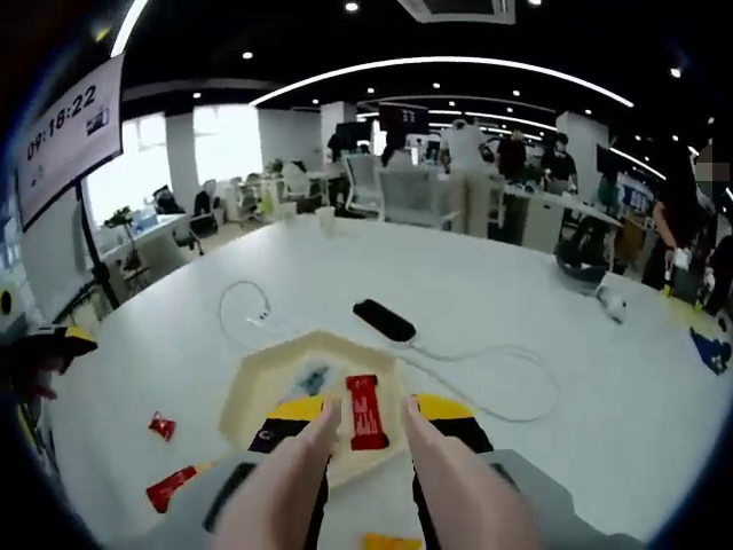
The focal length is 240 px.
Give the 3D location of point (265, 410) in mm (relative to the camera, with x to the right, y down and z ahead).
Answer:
(-124, 149, 236)

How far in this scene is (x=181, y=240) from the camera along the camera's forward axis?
1793 millimetres

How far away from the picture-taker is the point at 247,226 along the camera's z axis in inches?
149.71

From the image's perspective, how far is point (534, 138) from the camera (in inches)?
170.25

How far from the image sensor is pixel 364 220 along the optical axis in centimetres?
90.5

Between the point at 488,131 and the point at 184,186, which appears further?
the point at 488,131

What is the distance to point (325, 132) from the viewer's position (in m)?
5.508

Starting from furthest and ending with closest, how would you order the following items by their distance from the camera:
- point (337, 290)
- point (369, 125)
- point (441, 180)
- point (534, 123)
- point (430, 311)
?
1. point (534, 123)
2. point (369, 125)
3. point (441, 180)
4. point (337, 290)
5. point (430, 311)

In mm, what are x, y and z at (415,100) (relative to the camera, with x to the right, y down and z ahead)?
(1142, -4721, 4883)

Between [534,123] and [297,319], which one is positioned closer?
[297,319]

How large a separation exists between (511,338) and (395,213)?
1.481 m

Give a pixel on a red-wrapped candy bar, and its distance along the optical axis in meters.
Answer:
(363, 410), 0.231 meters

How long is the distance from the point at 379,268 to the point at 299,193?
3.199m

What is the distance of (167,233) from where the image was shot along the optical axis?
151.7cm

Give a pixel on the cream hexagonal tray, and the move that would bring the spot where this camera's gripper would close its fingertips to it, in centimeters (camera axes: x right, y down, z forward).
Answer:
(254, 378), offset (-16.0, 6.7, 14.1)

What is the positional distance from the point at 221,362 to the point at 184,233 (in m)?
2.253

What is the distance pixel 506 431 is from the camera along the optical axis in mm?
204

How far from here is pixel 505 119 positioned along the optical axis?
4.450 m

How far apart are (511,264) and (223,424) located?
676 mm
